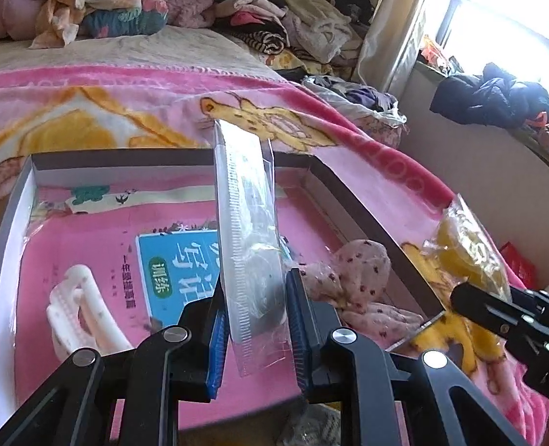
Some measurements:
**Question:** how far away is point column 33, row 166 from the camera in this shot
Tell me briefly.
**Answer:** About 20 centimeters from the camera.

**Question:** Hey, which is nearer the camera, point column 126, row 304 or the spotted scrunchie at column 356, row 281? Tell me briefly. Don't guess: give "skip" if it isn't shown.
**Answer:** Point column 126, row 304.

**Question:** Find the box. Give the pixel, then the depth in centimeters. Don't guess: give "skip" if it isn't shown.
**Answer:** column 8, row 246, 14 centimeters

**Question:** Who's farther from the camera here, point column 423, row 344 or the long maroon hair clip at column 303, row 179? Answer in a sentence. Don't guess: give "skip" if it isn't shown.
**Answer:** skip

